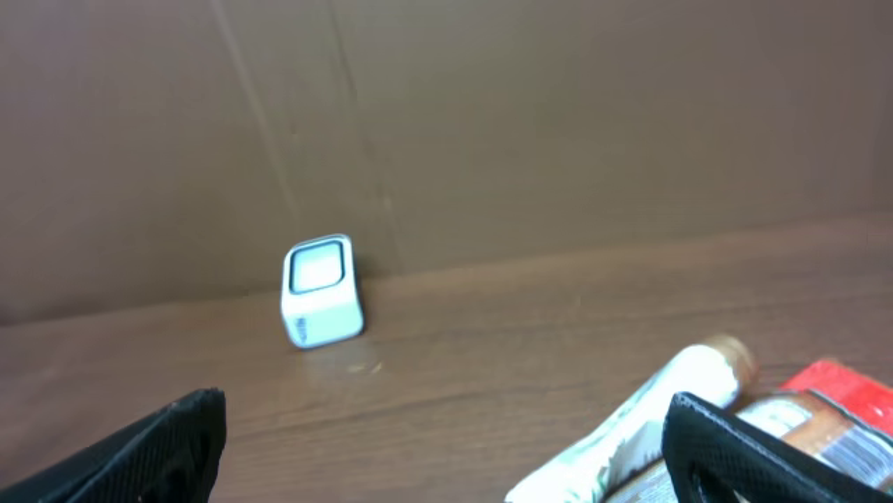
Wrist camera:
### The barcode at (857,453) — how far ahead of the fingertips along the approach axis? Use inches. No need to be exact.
Roughly 5 in.

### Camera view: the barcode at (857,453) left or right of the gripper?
Pretty sure it's right.

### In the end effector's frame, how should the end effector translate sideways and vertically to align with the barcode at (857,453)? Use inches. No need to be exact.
It's 10 in right and 6 in down.

